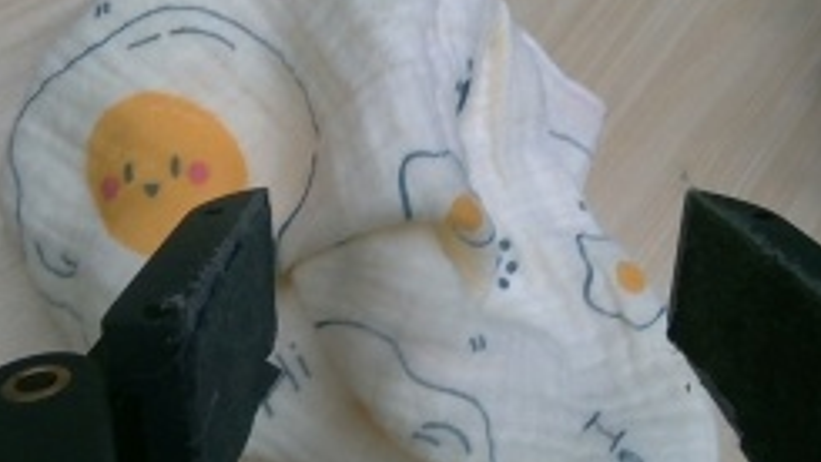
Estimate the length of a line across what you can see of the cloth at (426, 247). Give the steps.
Physical span ≈ 17.3 cm
Edges: (88, 15), (715, 445)
Span in pixels = sqrt((715 - 88)^2 + (445 - 15)^2) = 760 px
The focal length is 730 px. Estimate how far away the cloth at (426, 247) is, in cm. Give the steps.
Depth = focal length * physical span / span in pixels = 730 * 17.3 / 760 = 16.6 cm
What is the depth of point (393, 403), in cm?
13.8
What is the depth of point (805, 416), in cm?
7.3
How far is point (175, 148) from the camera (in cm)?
14.4
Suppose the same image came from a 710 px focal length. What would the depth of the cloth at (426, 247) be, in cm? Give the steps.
Depth = focal length * physical span / span in pixels = 710 * 17.3 / 760 = 16.2 cm
